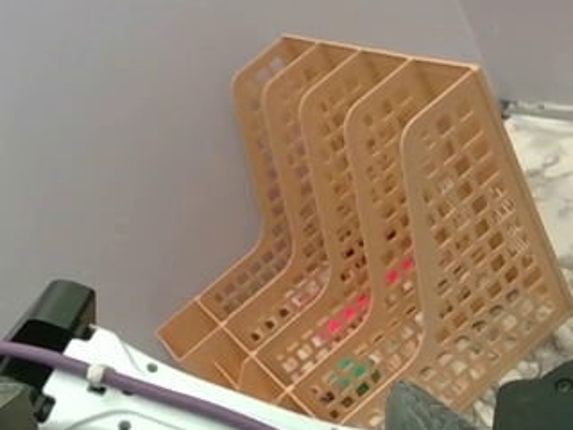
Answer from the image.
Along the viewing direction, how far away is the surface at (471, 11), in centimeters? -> Estimated at 105.2 centimeters.
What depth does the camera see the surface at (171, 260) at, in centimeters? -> Approximately 90.5 centimeters.
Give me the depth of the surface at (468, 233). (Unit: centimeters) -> Around 65.6 centimeters.
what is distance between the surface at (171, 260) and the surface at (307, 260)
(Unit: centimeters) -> Roughly 16.2 centimeters.
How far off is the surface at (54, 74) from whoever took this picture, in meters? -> Close to 0.795 meters.
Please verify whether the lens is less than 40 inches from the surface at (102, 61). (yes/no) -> Yes.
